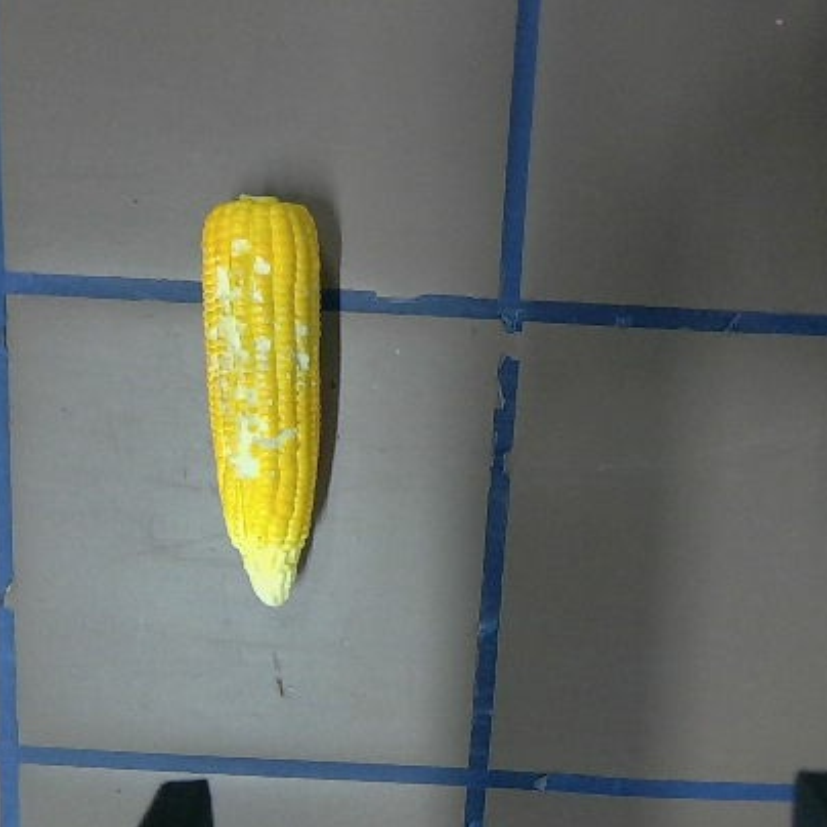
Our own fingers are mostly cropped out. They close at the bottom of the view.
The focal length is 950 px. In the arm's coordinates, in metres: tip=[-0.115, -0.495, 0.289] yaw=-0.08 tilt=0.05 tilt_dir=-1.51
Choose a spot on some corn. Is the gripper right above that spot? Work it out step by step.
Corn: pixel (265, 394)
Spot straight below the gripper: (446, 478)
Error right in the image: about -0.077 m
Error up in the image: about 0.047 m
Image right, in the arm's axes = (cos(yaw), sin(yaw)) = (cos(-0.08), sin(-0.08)) = (0.997, -0.080)
Image up, in the arm's axes = (-sin(yaw), cos(yaw)) = (0.080, 0.997)
Move = error right * image right + error up * image up = -0.077 * (0.997, -0.080) + 0.047 * (0.080, 0.997) = (-0.073, 0.053) m
Goal = tip + move = (-0.115, -0.495) + (-0.073, 0.053) = (-0.188, -0.442) m
Distance to move = sqrt((-0.073)^2 + 0.053^2) = 0.090 m
Lined up (within 0.02 m)? 0.090 >= 0.02, so no
